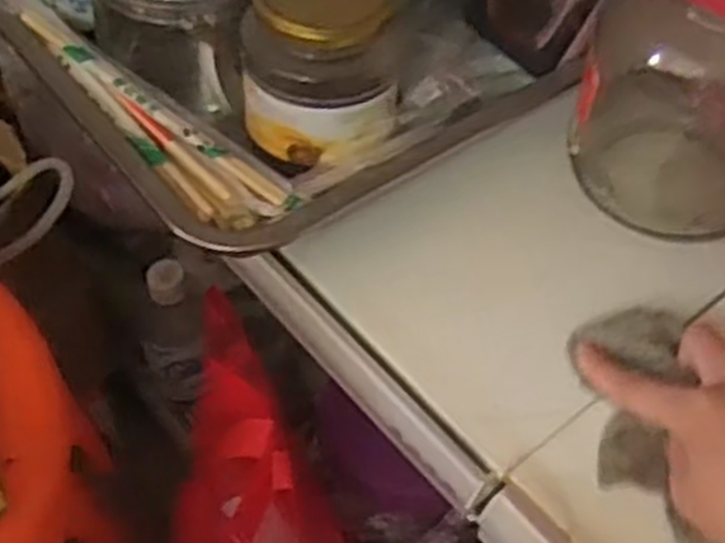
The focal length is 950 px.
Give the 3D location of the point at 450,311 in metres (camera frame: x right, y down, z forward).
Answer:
(0.048, 0.022, 0.516)

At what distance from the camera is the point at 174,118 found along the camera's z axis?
52.4 centimetres

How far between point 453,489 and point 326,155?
18.9cm

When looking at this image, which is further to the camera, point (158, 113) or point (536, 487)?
point (158, 113)

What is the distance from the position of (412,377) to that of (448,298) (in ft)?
0.179

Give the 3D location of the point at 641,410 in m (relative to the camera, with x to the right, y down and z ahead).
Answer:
(0.132, 0.066, 0.446)

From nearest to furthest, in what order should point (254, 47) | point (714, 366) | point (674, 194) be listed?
point (714, 366), point (254, 47), point (674, 194)

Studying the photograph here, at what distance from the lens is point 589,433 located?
47.1 centimetres

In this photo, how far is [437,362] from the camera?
0.496m

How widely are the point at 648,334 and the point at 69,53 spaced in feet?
1.158

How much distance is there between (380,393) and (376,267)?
0.073m

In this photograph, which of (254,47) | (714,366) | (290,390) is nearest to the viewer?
(714,366)

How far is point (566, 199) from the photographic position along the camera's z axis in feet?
1.796

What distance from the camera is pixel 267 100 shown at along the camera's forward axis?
50.6cm

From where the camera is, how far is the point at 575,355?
0.489 metres

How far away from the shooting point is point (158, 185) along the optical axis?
49.5cm

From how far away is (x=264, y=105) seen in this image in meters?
0.506

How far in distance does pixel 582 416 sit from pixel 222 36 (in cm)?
28.7

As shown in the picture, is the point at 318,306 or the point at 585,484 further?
the point at 318,306

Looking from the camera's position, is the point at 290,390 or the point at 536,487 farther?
the point at 290,390

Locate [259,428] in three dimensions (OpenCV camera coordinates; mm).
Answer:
(-61, 93, 570)

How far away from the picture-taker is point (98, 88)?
0.533 meters
